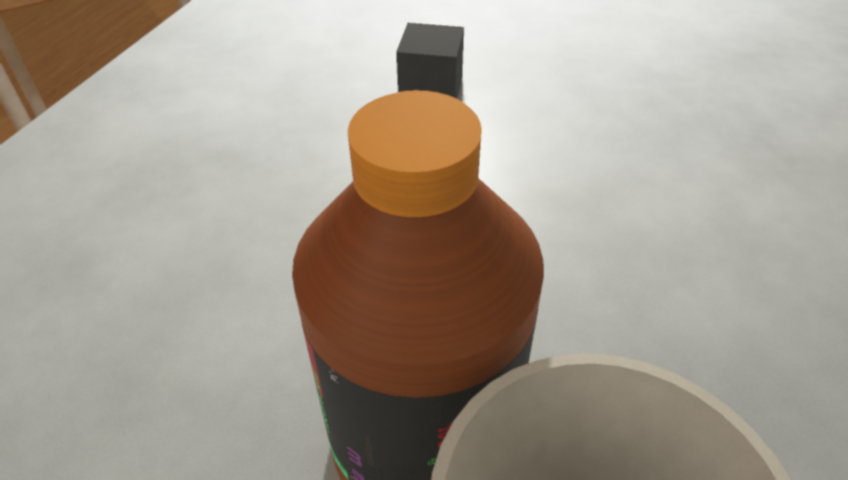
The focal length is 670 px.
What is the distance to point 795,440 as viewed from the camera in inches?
9.82

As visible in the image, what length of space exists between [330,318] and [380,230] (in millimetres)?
26

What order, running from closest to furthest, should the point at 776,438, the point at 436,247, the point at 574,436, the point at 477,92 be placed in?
1. the point at 436,247
2. the point at 574,436
3. the point at 776,438
4. the point at 477,92

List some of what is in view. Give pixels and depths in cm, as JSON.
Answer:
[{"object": "cube", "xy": [430, 58], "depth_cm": 37.7}]

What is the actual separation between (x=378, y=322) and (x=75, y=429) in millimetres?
165

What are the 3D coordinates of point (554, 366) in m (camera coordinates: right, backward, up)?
(0.032, -0.167, -0.031)

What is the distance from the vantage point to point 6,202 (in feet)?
1.133

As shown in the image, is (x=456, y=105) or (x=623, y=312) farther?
(x=623, y=312)

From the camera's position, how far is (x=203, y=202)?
1.128 feet

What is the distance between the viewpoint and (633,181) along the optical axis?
0.352 metres

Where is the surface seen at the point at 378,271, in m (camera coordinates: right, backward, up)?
(-0.011, -0.155, -0.007)

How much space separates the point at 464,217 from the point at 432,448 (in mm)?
71

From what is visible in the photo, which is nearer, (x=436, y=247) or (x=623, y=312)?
(x=436, y=247)

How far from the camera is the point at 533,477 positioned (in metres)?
0.196

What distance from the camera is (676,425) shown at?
16.9 centimetres

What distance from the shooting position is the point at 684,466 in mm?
173

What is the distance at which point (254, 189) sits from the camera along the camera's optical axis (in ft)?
1.149

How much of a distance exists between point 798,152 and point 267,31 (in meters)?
0.342
